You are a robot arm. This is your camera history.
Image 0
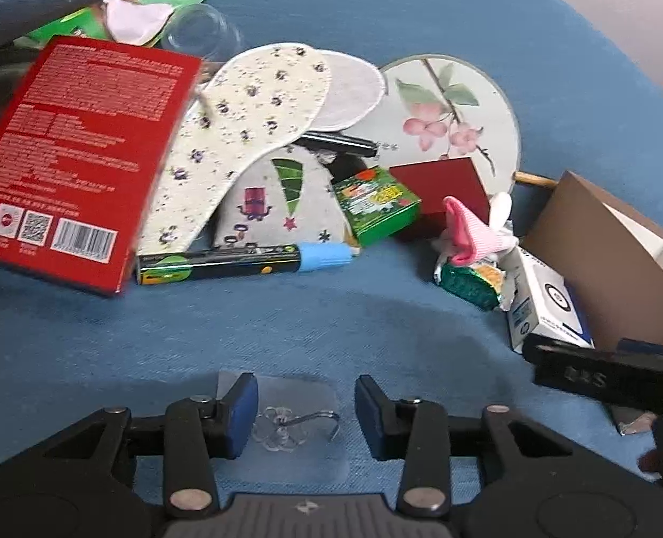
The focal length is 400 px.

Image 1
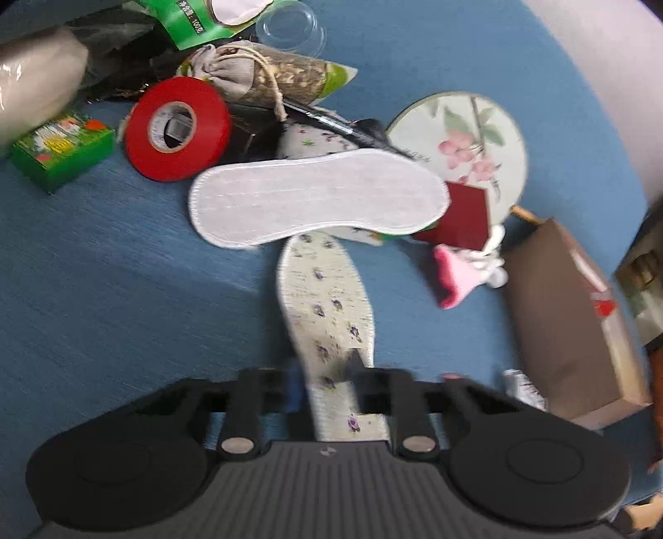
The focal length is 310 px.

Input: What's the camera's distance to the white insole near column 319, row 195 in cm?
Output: 21.5 cm.
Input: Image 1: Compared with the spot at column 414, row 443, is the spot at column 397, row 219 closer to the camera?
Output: No
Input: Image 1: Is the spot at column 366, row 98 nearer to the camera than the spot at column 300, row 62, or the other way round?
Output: The spot at column 300, row 62 is nearer the lens.
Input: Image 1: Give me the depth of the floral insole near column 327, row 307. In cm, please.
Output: About 18.1 cm.
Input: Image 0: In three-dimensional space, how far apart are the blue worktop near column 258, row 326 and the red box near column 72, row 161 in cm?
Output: Roughly 12.6 cm in a straight line.
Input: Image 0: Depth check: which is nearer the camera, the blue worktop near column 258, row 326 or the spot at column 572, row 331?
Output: The blue worktop near column 258, row 326, it seems.
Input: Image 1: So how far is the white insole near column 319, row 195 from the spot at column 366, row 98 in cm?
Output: It's about 14.3 cm.
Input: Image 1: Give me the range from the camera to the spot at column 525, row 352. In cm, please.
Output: Close to 32.5 cm.
